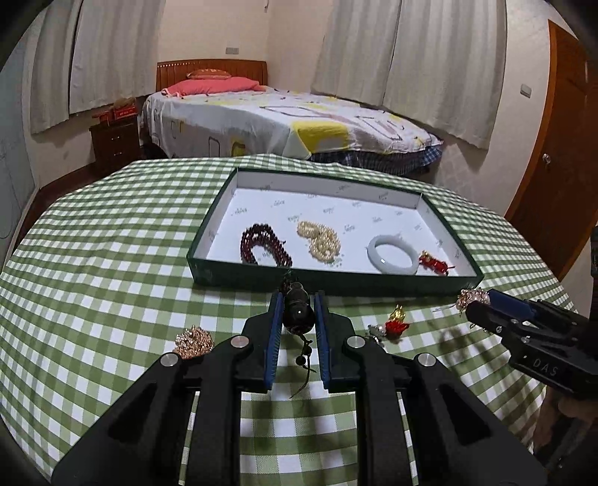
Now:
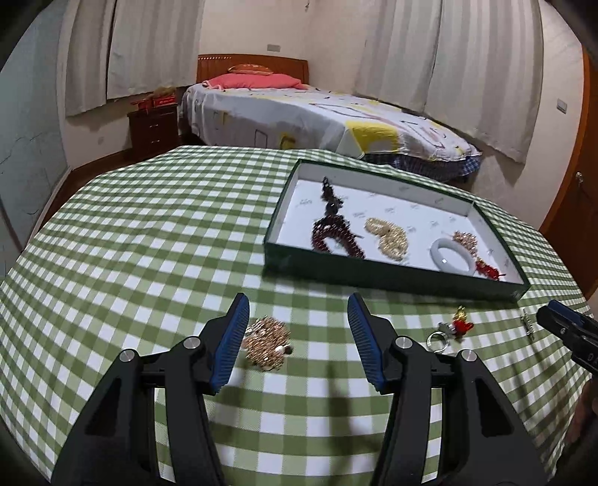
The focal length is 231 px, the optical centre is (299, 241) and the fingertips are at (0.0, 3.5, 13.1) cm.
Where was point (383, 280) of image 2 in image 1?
[309, 286]
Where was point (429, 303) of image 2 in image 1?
[362, 304]
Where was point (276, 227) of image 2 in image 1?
[204, 240]
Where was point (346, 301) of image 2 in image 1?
[268, 308]
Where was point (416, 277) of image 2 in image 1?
[343, 281]
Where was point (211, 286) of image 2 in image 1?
[149, 300]
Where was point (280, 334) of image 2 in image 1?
[204, 342]
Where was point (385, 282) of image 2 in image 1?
[312, 287]
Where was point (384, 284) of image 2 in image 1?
[311, 289]
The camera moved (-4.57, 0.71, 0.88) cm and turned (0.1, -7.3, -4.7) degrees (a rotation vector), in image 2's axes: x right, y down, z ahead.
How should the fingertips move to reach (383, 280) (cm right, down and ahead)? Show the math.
Same point in image 1: (309, 286)
Lens distortion: too large to triangulate
Depth: about 19.5 cm
Right of the camera: about 7.5 cm
Down from the camera: about 3.5 cm
From the fingertips = (right, down, depth) - fingertips = (7.5, 3.5, 19.5) - (0.0, 3.5, 13.1) = (7.5, 0.0, 6.4) cm
Would closing now pinch that exact spot? no
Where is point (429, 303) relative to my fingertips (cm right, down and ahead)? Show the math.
Same point in image 1: (362, 304)
Lens distortion: too large to triangulate
Depth: about 19.5 cm
Right of the camera: about 12.8 cm
Down from the camera: about 6.1 cm
From the fingertips = (right, down, depth) - fingertips = (12.8, 6.1, 19.5) - (0.0, 3.5, 13.1) = (12.8, 2.6, 6.4) cm
Would closing now pinch that exact spot? no
